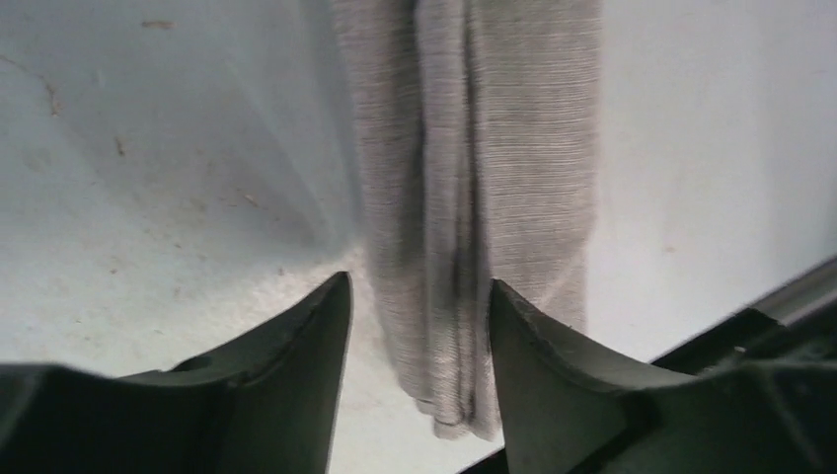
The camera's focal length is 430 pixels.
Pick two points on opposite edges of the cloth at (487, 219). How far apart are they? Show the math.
True size ≈ 9.0 cm
Edges: (365, 219), (593, 219)
Size in pixels = 593 − 365 = 228 px
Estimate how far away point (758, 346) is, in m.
0.263
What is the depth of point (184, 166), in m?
0.133
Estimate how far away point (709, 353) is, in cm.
26.2
